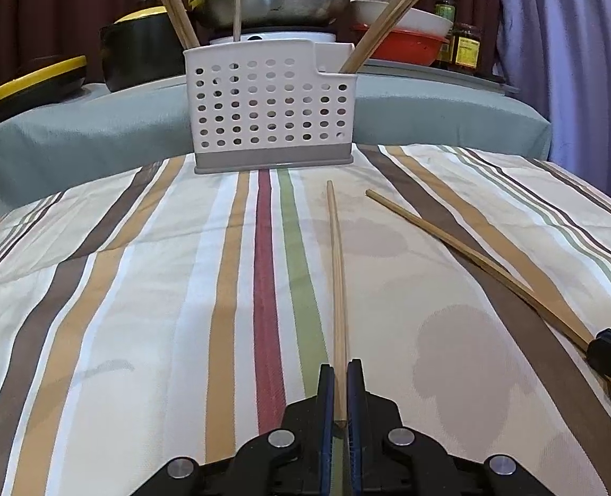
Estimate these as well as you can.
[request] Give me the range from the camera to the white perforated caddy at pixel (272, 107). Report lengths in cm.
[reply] I'd estimate 32.7 centimetres.
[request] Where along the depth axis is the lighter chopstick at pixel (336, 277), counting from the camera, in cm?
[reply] Close to 18.6 centimetres.
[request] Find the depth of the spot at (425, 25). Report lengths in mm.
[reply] Somewhere near 510 millimetres.
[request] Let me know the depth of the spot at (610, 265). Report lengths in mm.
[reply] About 194 millimetres from the camera.
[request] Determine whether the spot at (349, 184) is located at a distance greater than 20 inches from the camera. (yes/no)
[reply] no
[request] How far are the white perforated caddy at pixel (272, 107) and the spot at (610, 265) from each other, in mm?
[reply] I'd say 369 millimetres.
